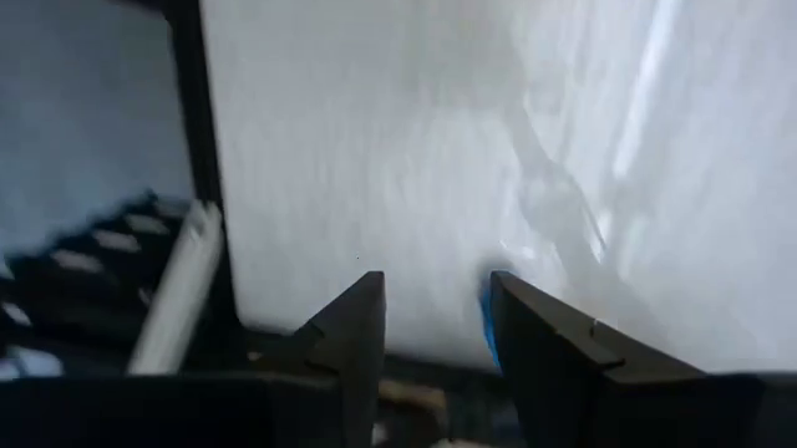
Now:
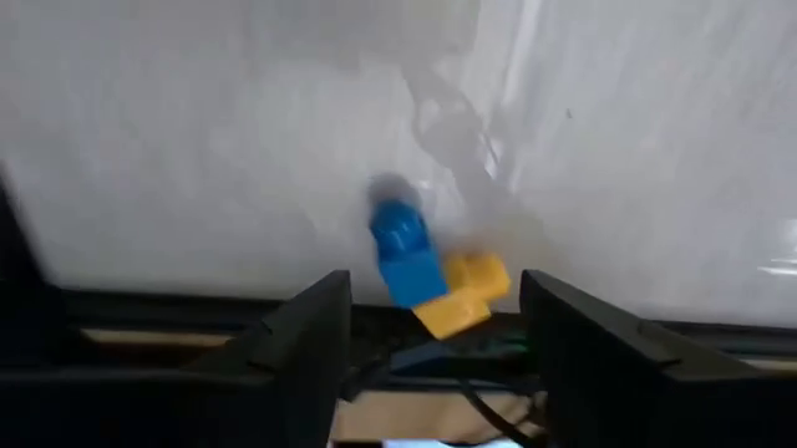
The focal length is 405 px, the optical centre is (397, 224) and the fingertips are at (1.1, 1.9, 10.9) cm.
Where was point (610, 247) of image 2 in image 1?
[715, 332]
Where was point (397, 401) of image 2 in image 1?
out of view
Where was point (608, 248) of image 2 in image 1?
[712, 333]
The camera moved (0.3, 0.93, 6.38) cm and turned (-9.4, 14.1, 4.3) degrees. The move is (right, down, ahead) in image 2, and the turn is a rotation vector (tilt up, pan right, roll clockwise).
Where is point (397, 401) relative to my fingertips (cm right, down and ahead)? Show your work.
Match in image 1: out of view, so can't triangulate
Depth by eye ≈ 33.8 cm
Right of the camera = (x − centre x) × depth ÷ focal length = (397 − 397) × 33.8 ÷ 405 = 0.0 cm
Down from the camera = (y − centre y) × depth ÷ focal length = (401 − 224) × 33.8 ÷ 405 = 14.8 cm
Offset = (right, down, depth) − fingertips = (0.0, 14.8, 33.8) − (1.1, 1.9, 10.9) = (-1.1, 12.9, 22.9) cm
Between the fingers? no
